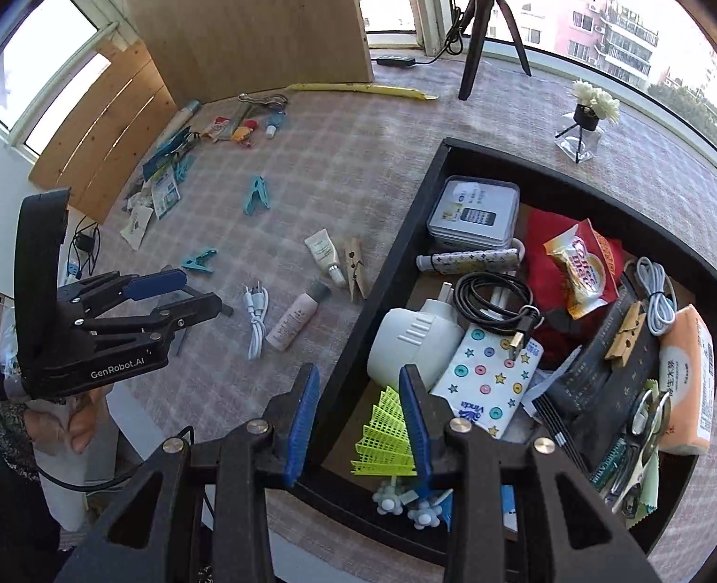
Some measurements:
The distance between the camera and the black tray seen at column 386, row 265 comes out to eight inches.
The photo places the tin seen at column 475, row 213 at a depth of eight inches.
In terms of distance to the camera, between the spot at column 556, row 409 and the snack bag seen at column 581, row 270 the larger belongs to the snack bag seen at column 581, row 270.
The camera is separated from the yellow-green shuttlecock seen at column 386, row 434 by five inches.
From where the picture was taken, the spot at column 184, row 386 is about ten inches away.
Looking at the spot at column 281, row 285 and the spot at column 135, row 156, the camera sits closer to the spot at column 281, row 285.
